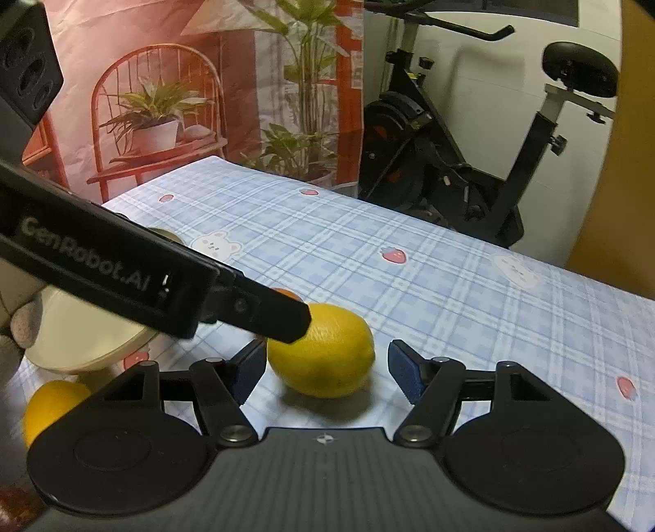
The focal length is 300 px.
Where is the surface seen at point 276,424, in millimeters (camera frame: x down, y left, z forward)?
(94, 27, 167)

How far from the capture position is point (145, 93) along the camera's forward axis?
2.151 feet

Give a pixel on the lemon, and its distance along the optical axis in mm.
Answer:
(324, 352), 154 mm

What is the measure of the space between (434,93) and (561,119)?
569mm

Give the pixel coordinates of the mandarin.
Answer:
(287, 293)

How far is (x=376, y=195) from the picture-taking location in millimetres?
1263

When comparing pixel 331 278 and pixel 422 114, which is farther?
pixel 422 114

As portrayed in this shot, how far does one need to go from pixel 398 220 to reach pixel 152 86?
2.589 ft

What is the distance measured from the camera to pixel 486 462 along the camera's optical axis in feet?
0.14

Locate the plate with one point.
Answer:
(90, 340)

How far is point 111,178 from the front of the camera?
0.73 meters

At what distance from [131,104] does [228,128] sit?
1.049ft

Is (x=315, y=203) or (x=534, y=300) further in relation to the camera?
(x=315, y=203)

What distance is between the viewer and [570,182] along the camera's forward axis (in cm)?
74.3

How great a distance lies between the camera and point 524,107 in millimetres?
811

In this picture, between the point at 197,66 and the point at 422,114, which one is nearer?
the point at 197,66

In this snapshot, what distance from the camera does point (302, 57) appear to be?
817mm

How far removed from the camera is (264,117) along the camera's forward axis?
0.89 m

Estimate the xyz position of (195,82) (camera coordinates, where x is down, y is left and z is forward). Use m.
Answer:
(-0.535, 0.369, 0.716)

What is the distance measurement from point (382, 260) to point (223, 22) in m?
0.85
